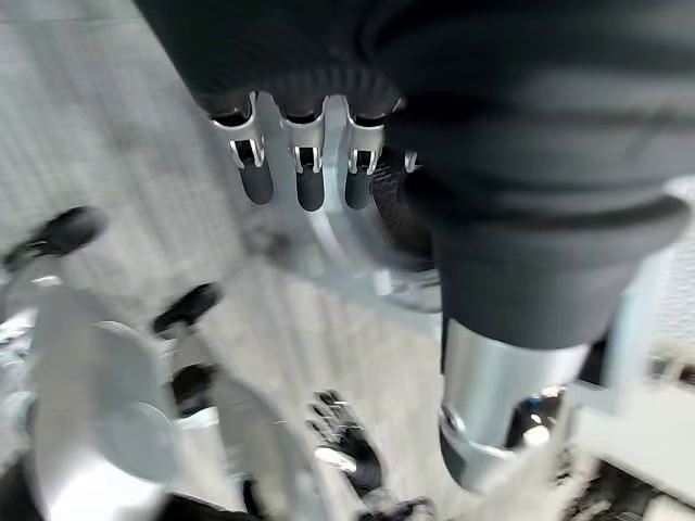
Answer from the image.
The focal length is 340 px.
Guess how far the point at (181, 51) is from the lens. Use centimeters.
8.5 centimeters
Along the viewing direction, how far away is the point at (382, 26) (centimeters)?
6.4 centimeters
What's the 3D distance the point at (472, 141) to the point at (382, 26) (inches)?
1.1 inches
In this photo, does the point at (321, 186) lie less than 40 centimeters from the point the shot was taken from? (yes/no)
yes
